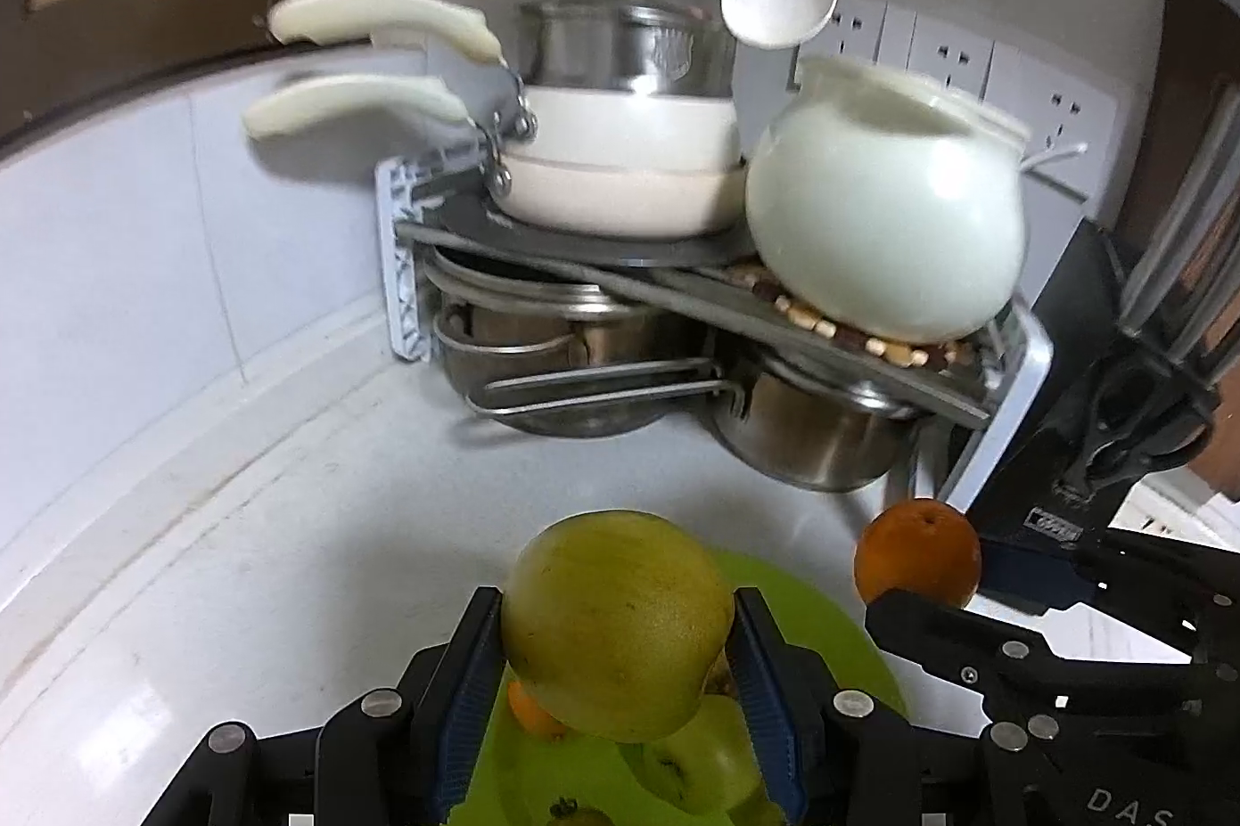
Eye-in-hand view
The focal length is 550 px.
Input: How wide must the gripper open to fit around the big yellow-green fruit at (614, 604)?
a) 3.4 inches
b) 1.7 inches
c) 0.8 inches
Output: b)
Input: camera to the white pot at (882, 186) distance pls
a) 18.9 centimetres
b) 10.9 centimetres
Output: a)
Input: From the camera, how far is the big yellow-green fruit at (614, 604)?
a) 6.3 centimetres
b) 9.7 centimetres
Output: b)
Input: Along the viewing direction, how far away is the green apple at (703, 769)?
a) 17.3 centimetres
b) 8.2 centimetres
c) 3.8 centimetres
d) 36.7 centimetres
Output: a)
